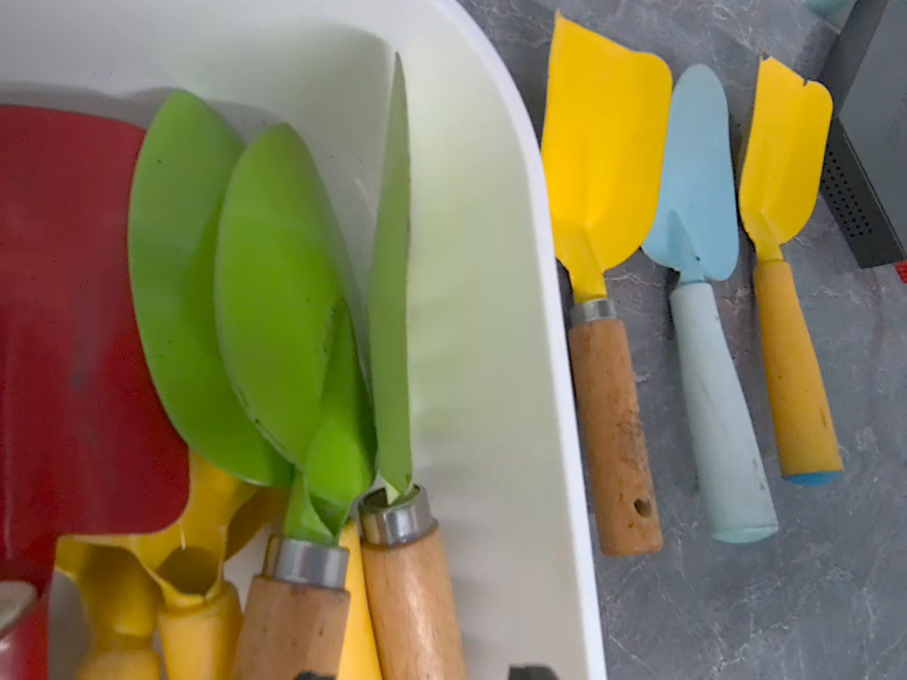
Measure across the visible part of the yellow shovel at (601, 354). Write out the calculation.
True size ~ 17.8 cm
Edge pixels: (598, 530), (608, 40)
Size in pixels = sqrt((608 - 598)**2 + (530 - 40)**2) = 490 px
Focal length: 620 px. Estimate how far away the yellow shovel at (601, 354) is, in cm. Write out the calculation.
Distance = focal length * true size / size in pixels = 620 * 17.8 / 490 = 22.5 cm
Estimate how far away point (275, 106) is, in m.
0.168
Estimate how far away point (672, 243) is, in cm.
27.4
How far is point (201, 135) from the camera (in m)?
0.155
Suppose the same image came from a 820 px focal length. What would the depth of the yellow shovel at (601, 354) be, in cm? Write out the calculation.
Distance = focal length * true size / size in pixels = 820 * 17.8 / 490 = 29.8 cm
